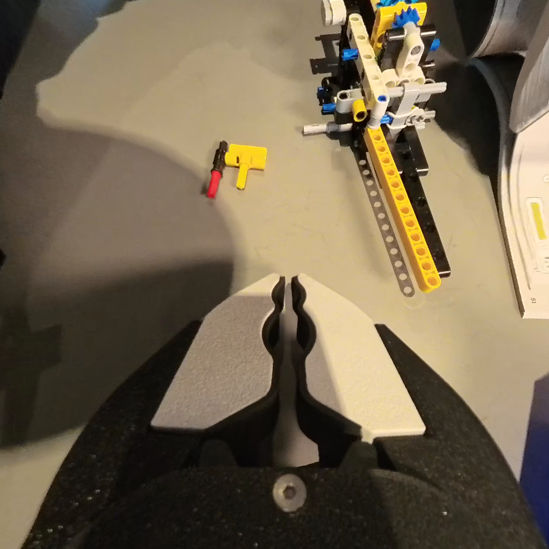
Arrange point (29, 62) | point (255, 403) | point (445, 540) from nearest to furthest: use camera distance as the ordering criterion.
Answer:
1. point (445, 540)
2. point (255, 403)
3. point (29, 62)

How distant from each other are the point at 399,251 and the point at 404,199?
0.099ft

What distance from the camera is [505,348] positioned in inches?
5.50

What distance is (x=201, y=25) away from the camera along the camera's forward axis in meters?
0.24

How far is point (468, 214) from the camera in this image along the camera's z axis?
0.17 meters

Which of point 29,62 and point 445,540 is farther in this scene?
point 29,62

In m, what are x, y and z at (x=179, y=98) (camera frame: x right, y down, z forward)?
(-0.064, -0.121, 0.212)

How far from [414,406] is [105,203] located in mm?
195

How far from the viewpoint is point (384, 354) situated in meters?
0.08

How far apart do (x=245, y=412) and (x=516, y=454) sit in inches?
5.69

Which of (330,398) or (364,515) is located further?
(330,398)

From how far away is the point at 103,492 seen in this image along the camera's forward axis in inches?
2.02

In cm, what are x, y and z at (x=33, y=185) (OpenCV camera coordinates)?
(-14.7, -5.3, 18.9)

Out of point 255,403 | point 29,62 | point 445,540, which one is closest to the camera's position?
point 445,540

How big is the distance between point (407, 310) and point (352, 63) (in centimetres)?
15.5

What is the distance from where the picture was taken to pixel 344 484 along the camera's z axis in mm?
47

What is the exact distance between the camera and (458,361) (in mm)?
139

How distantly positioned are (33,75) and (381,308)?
28.8 cm

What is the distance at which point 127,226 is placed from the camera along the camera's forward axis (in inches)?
6.95

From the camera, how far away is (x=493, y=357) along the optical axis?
138 millimetres

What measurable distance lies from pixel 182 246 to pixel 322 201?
88 mm

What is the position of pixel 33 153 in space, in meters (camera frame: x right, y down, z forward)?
(-0.153, -0.075, 0.198)

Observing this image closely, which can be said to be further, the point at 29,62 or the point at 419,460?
the point at 29,62
